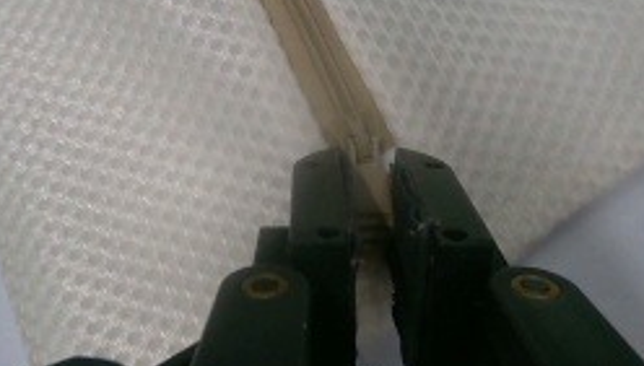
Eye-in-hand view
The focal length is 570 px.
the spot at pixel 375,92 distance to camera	0.107 m
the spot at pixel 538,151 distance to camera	0.102 m
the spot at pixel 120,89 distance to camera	0.112 m
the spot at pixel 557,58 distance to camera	0.126 m
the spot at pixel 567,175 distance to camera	0.101 m
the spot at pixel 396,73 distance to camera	0.109 m
